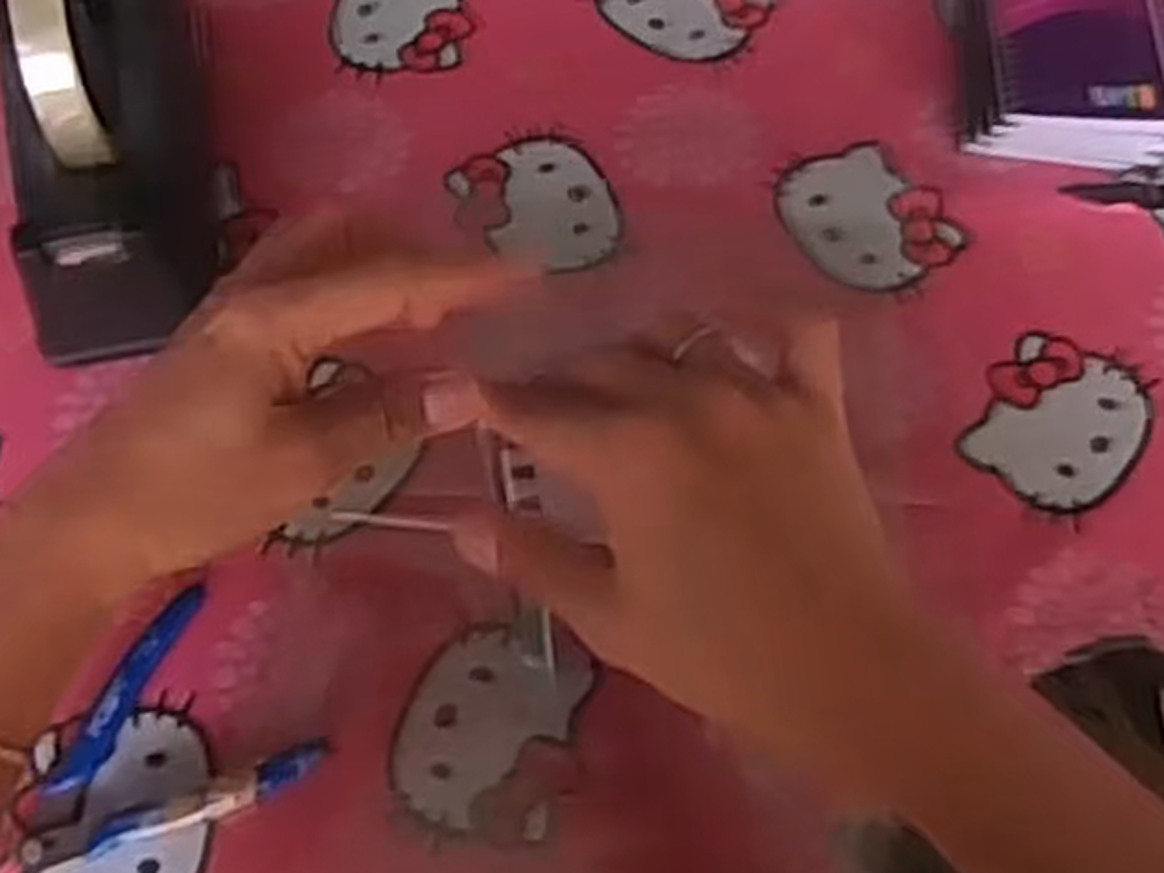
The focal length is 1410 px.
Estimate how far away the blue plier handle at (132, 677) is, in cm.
55.0
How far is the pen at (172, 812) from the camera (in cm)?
52.4
